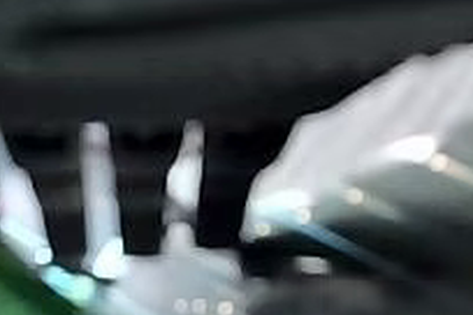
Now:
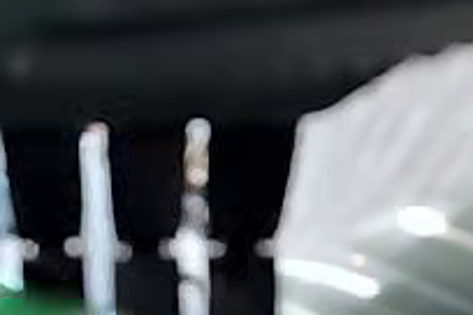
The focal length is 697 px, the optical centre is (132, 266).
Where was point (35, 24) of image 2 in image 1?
on the gripper
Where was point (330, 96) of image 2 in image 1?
on the gripper
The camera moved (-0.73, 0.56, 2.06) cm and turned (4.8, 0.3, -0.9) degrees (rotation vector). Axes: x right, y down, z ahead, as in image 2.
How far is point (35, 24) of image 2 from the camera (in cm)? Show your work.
Match in image 1: it moves with the camera, so can't triangulate
Depth by eye ≈ 8.3 cm
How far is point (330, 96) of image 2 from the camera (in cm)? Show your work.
Match in image 1: it moves with the camera, so can't triangulate
Depth by eye ≈ 10.0 cm
